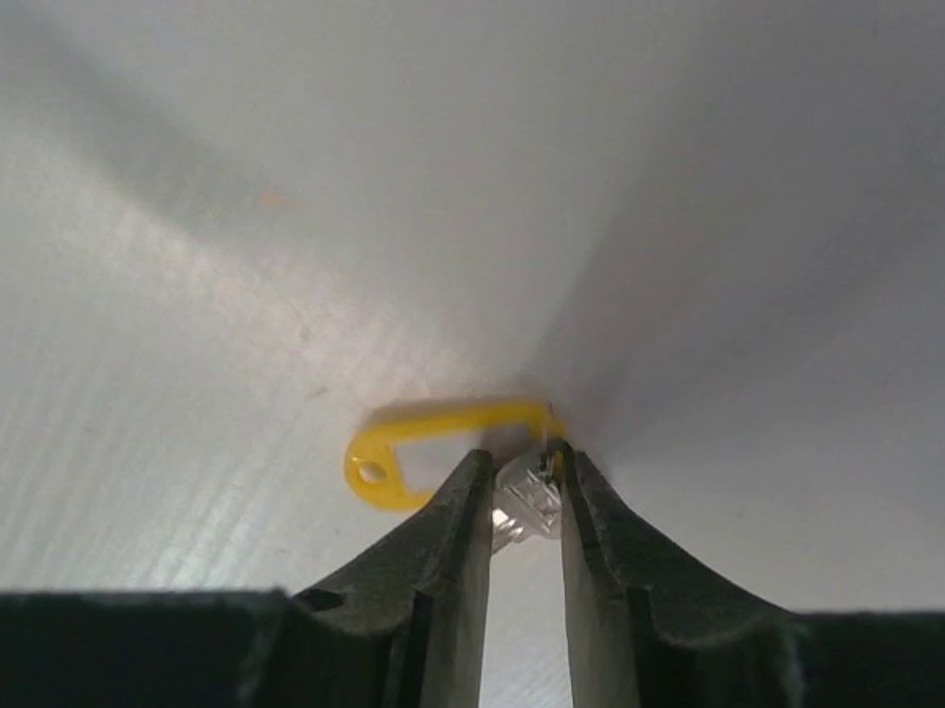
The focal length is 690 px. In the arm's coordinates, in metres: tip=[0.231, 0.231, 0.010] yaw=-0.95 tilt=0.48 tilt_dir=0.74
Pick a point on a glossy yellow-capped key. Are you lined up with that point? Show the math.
Glossy yellow-capped key: at (416, 440)
Where the gripper would land: (525, 465)
Offset right in the image ≈ -0.024 m
Offset up in the image ≈ 0.004 m
Image right, in the arm's axes = (cos(yaw), sin(yaw)) = (cos(-0.95), sin(-0.95)) = (0.582, -0.813)
Image up, in the arm's axes = (-sin(yaw), cos(yaw)) = (0.813, 0.582)
Move = offset right × image right + offset up × image up = -0.024 × (0.582, -0.813) + 0.004 × (0.813, 0.582) = (-0.011, 0.022) m
New position = tip + move = (0.231, 0.231) + (-0.011, 0.022) = (0.220, 0.253) m
Distance to move = √((-0.011)² + 0.022²) = 0.025 m
Lined up (within 0.02 m)? 0.025 ≥ 0.02, so no
